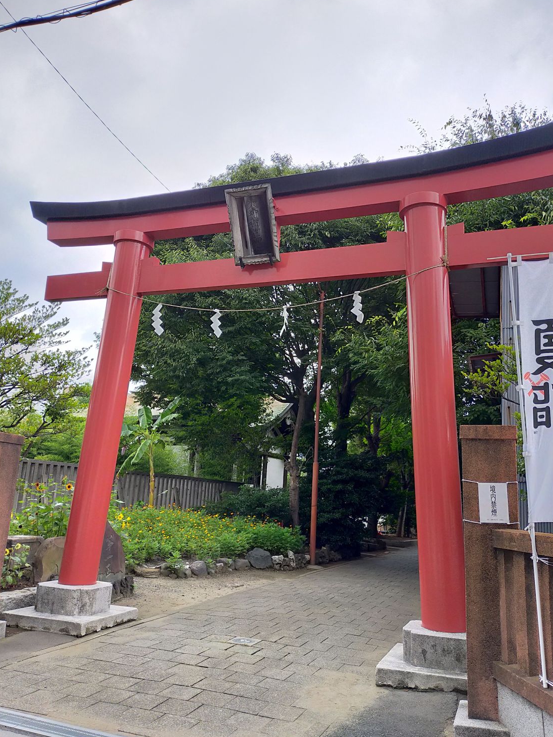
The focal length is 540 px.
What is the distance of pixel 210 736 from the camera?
10.9ft

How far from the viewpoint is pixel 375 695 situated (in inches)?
164

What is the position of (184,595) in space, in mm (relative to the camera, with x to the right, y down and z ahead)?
(-1403, 3457, 8121)

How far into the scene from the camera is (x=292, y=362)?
1672cm

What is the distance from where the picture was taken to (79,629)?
18.1ft

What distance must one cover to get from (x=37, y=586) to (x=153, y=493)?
743 centimetres

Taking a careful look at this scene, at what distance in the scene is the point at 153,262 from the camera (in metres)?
6.79

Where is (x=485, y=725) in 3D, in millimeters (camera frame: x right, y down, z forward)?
(1299, 2220, 3273)

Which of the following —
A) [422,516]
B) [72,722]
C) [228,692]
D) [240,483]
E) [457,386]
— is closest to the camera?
[72,722]

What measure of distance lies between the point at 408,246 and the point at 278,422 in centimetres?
1366

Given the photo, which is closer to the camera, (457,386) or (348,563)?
(457,386)

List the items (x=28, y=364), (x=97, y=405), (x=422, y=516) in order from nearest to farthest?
1. (x=422, y=516)
2. (x=97, y=405)
3. (x=28, y=364)

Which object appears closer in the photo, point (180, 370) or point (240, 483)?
point (180, 370)

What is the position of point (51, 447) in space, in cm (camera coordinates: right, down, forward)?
(-860, 302, 2059)

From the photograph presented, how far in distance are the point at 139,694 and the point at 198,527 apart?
8173mm

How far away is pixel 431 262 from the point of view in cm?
537

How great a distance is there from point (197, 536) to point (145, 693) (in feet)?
23.4

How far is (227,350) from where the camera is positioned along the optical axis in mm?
14538

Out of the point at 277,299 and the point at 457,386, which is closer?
the point at 457,386

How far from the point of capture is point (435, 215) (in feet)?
18.2

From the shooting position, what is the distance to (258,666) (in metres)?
4.75

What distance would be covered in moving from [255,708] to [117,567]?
158 inches

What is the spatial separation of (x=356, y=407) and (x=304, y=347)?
18.8ft
